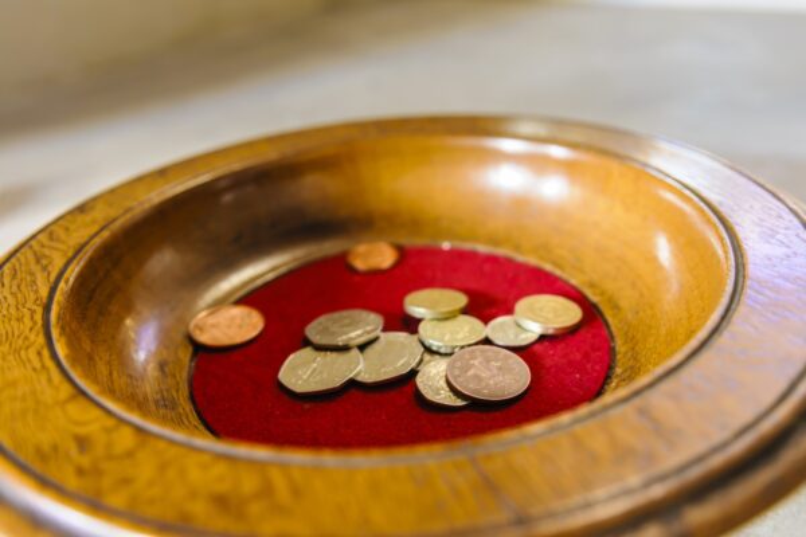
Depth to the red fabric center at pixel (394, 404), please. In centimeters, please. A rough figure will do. I'd estimate 35 centimeters.
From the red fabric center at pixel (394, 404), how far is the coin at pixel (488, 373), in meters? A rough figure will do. The distance is about 0.03 meters.
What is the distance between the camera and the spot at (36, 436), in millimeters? Depth: 288 millimeters.
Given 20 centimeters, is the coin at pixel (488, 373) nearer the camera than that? No.
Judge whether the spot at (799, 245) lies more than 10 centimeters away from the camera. Yes.
